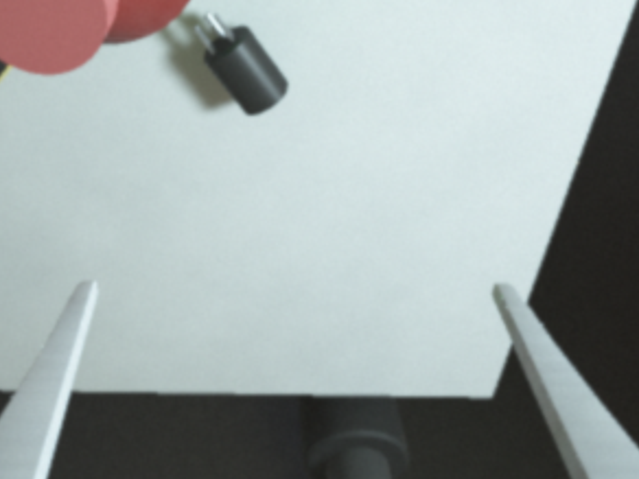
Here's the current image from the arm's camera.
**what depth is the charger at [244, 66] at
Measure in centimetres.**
Close to 30.7 centimetres.

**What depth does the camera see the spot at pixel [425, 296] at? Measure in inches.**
Roughly 18.9 inches from the viewpoint.

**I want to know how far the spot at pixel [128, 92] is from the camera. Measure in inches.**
About 13.4 inches.

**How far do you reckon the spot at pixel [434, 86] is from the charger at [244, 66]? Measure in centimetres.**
The distance is about 12.0 centimetres.

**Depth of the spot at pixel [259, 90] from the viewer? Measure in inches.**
Depth: 12.5 inches.

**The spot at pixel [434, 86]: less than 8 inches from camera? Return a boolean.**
False

